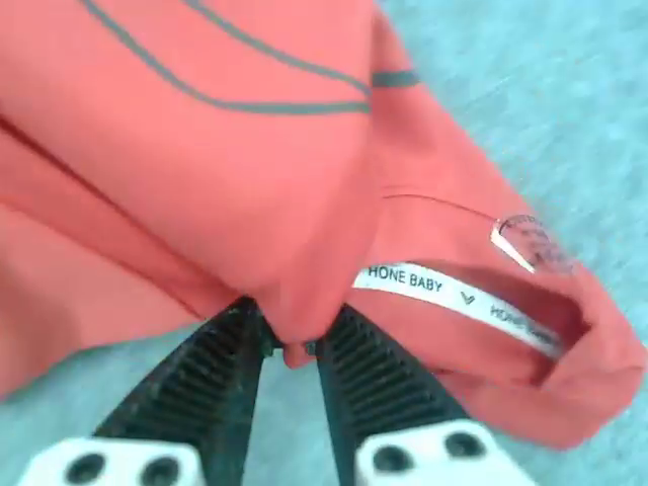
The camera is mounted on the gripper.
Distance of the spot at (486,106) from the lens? 15.2 cm
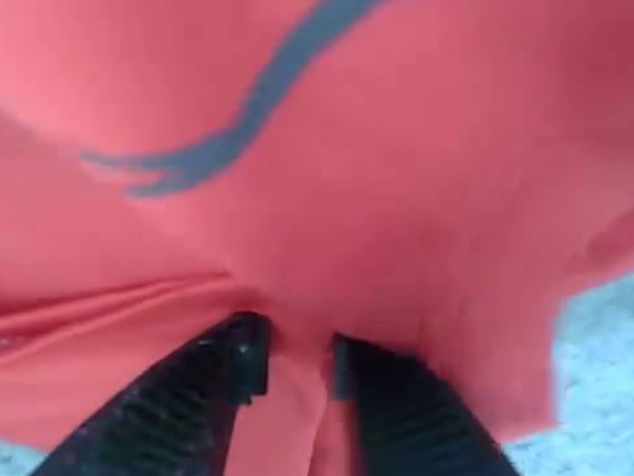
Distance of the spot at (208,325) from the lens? 12.9 cm
